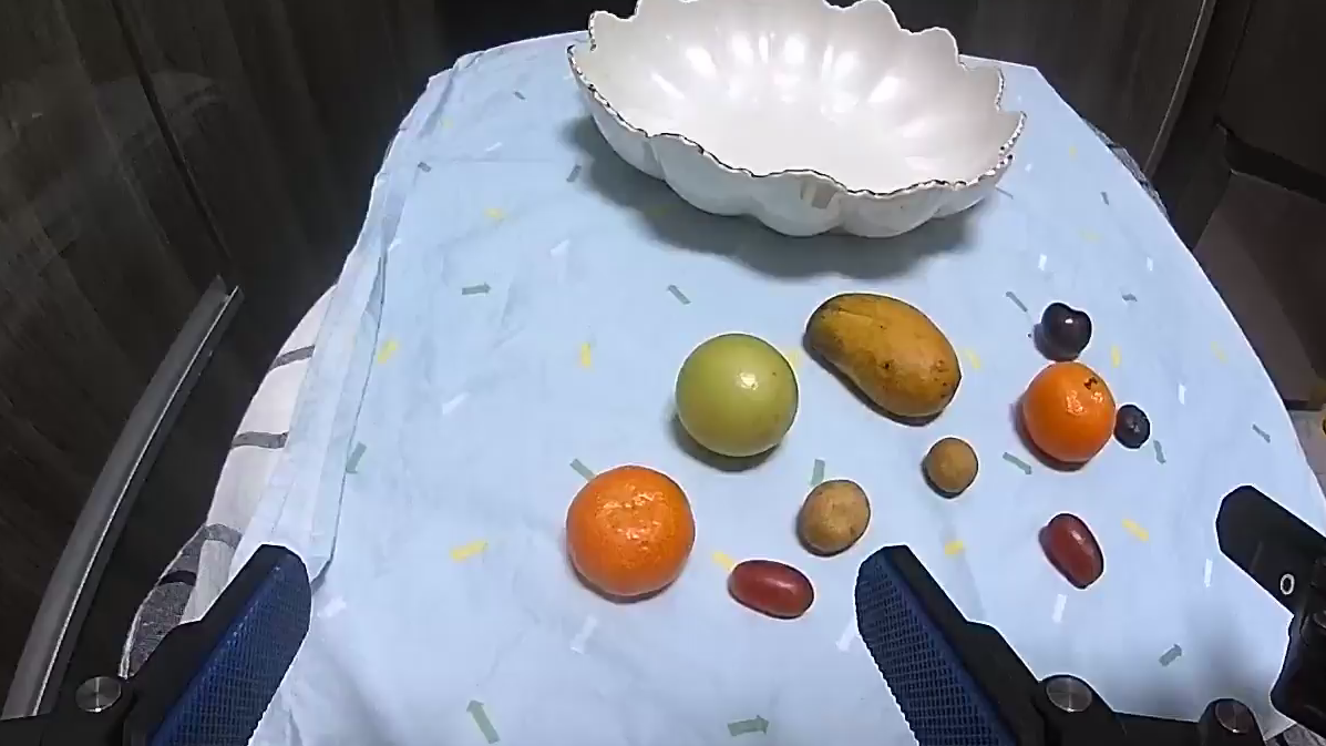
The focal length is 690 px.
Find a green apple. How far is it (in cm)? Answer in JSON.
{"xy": [736, 394], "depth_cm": 24.7}
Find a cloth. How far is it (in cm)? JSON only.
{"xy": [547, 713], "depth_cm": 20.8}
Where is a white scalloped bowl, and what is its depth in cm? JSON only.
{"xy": [794, 110], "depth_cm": 44.9}
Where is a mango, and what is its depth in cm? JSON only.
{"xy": [882, 353], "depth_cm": 26.9}
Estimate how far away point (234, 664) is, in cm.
7.7
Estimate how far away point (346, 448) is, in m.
0.282
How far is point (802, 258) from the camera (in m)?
0.352
